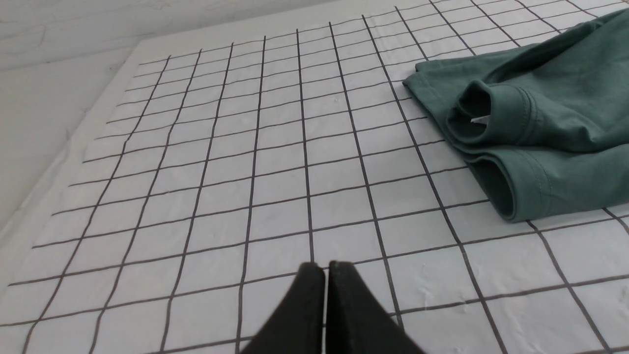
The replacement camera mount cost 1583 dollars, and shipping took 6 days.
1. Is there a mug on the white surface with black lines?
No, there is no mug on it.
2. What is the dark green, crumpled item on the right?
A piece of cloth
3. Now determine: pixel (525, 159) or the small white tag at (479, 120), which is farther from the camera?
The small white tag at (479, 120).
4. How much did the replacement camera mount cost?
1583 dollars
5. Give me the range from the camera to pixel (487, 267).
262 mm.
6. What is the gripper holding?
Nothing
